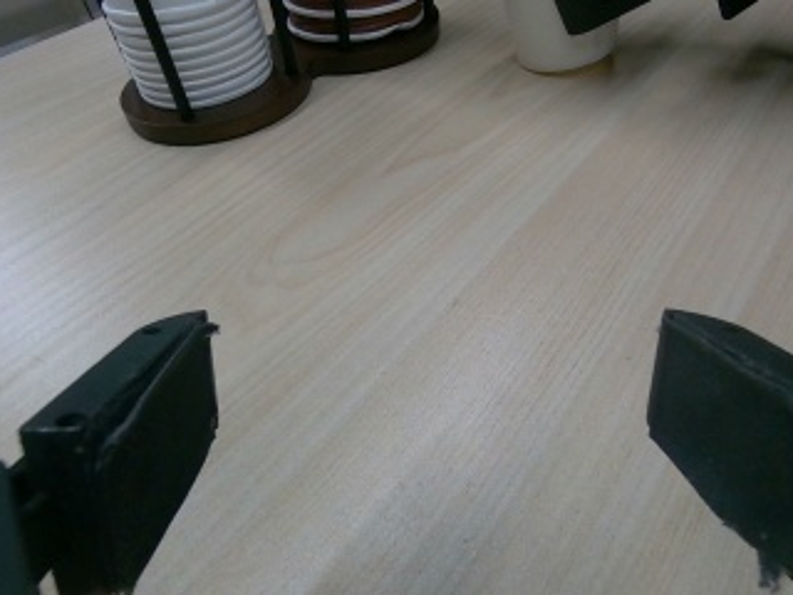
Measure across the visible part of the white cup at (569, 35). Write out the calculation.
True size ≈ 5.2 cm
Opposite edges: (514, 35), (615, 35)
Size in pixels = 615 - 514 = 101 px
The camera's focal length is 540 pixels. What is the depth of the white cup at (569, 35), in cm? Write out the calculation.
Depth = focal length · true size / size in pixels = 540 · 5.2 / 101 = 27.8 cm
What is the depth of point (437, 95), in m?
0.293
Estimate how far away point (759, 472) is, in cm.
7.3
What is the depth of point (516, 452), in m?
0.150
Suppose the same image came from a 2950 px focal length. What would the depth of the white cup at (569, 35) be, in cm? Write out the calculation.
Depth = focal length · true size / size in pixels = 2950 · 5.2 / 101 = 151.9 cm
